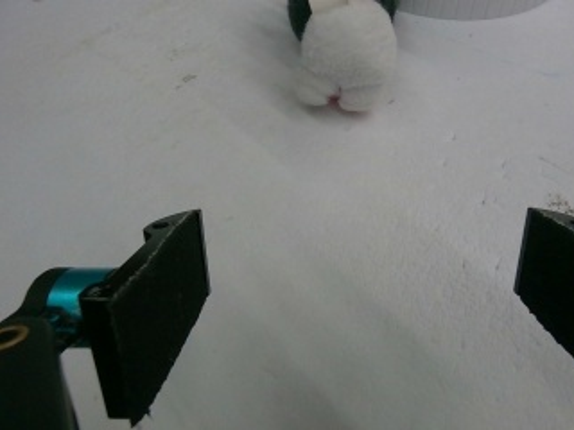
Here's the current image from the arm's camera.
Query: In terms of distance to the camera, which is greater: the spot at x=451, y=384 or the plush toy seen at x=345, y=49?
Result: plush toy seen at x=345, y=49
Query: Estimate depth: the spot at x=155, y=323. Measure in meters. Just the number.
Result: 0.078
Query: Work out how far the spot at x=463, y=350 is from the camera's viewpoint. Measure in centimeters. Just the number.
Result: 13.6
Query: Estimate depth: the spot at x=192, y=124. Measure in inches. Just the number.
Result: 8.8
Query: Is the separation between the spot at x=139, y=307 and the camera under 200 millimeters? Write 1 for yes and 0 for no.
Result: 1
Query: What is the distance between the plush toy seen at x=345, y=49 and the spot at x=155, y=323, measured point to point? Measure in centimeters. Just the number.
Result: 15.1
